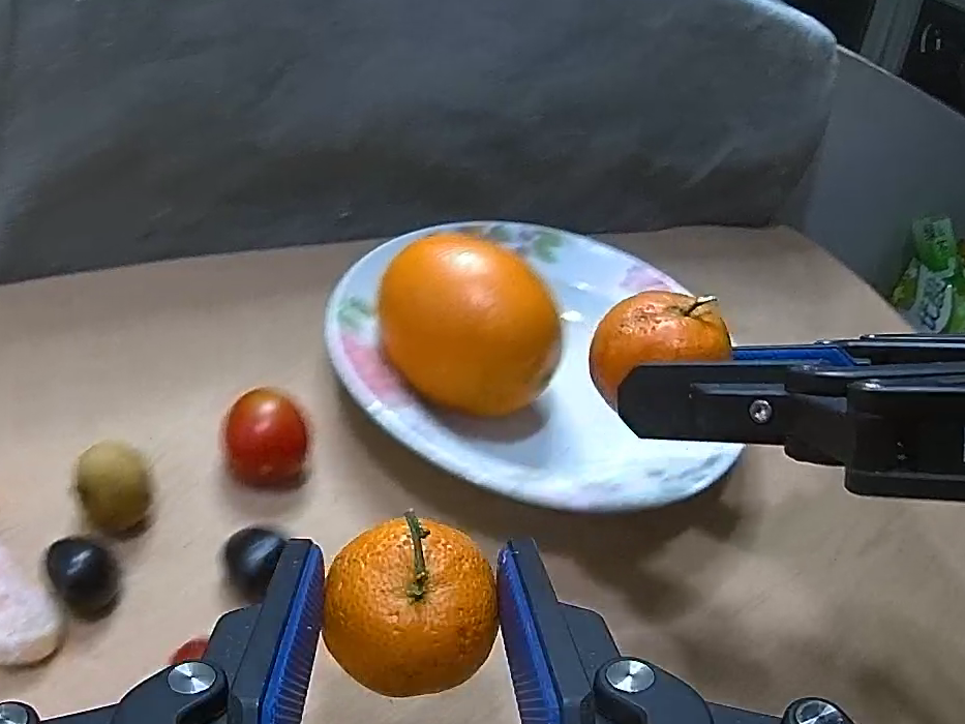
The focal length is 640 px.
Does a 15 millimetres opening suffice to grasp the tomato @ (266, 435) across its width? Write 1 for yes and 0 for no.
0
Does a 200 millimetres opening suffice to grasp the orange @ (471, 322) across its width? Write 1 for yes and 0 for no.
1
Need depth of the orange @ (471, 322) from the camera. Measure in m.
0.213
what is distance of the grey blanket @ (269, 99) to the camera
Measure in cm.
26.8
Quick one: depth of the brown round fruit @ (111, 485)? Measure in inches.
7.0
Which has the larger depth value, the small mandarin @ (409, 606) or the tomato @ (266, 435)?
tomato
